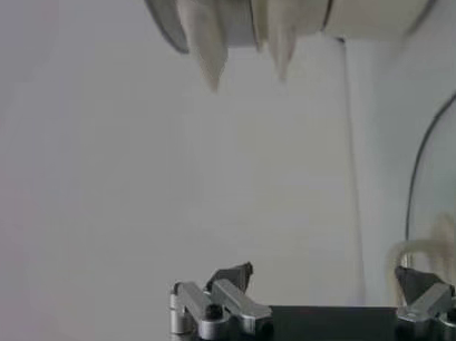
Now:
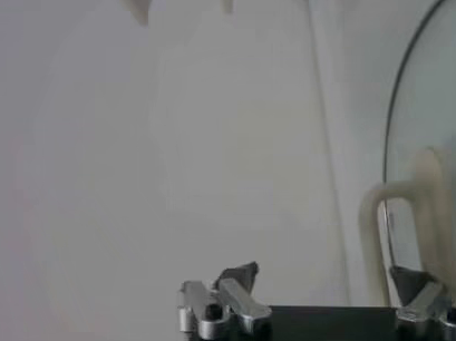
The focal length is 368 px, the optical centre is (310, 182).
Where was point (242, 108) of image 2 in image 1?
[278, 146]
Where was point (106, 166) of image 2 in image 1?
[154, 190]
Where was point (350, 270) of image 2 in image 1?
[368, 303]
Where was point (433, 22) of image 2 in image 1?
[454, 108]
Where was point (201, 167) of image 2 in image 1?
[238, 197]
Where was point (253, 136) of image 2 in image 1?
[287, 172]
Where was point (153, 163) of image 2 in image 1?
[195, 190]
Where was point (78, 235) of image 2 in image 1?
[124, 251]
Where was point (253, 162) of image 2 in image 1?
[285, 195]
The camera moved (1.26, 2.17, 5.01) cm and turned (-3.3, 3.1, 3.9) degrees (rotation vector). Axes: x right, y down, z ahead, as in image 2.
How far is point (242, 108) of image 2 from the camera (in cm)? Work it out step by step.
In image 1: (278, 146)
Lens distortion: small
Without the rotation = (278, 146) rotated by (3.3, -3.1, -3.9) degrees = (254, 127)
Shift in y = 127 - 108 = 19 px
Pixels from centre = 127 - 182 = -55 px
Depth = (focal length × move down - pixels from centre × move ahead) / shift = (368 × 2.17 - (-55) × 5.01) / 19 = (798.56 - (-275.55)) / 19 = 1074.11 / 19 = 56.5 cm
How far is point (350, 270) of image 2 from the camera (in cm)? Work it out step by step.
In image 1: (368, 303)
Lens distortion: small
Without the rotation = (368, 303) rotated by (3.3, -3.1, -3.9) degrees = (354, 276)
Shift in y = 276 - 270 = 6 px, too small to triangulate
Depth by eye ≈ 53.6 cm
